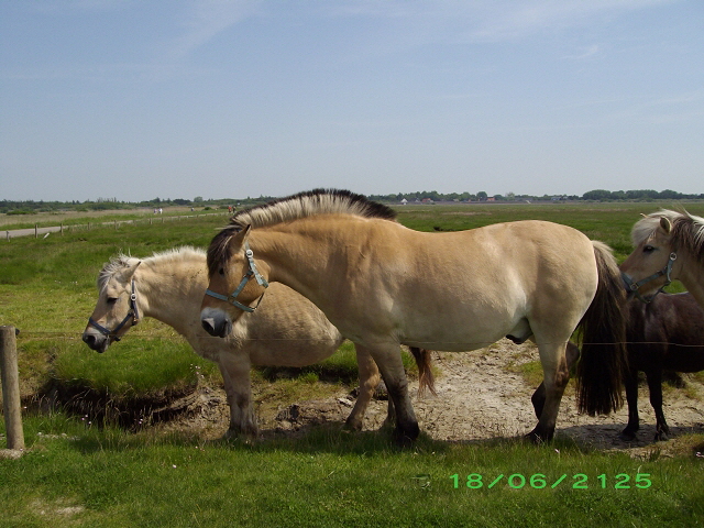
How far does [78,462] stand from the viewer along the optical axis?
15.0 feet

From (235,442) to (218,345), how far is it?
1.05 meters

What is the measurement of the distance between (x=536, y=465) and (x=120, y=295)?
4.42 metres

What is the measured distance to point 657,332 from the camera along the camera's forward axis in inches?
235

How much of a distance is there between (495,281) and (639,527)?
2232 millimetres

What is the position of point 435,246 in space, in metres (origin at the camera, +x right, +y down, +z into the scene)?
(0.78, -0.16, 5.02)

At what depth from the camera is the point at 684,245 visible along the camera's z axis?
5.12m

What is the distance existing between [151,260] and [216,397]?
231 centimetres

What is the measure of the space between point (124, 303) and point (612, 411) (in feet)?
19.6

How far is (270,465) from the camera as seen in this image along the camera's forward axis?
444 cm

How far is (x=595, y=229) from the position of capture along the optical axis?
32750mm

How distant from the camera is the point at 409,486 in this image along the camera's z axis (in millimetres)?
3848

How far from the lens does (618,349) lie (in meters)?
5.47

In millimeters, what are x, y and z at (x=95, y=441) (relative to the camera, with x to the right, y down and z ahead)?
(-2500, 1729, 5211)

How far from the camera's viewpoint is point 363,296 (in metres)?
4.81

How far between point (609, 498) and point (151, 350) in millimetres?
6670

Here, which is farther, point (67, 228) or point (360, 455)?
point (67, 228)

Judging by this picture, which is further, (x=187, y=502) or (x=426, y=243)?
(x=426, y=243)

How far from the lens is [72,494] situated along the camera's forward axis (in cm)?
407

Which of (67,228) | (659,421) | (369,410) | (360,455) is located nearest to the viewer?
(360,455)

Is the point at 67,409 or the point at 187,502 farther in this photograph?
the point at 67,409

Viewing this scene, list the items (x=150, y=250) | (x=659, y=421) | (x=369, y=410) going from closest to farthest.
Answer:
1. (x=659, y=421)
2. (x=369, y=410)
3. (x=150, y=250)

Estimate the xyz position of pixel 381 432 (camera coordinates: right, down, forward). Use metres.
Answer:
(0.30, 1.76, 5.59)
